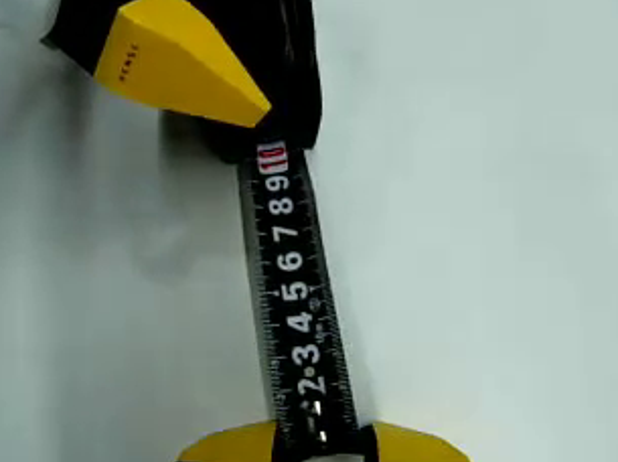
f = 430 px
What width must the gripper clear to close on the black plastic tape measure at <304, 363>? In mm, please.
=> It's about 22 mm across.
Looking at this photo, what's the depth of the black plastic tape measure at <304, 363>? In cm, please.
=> About 11.4 cm.
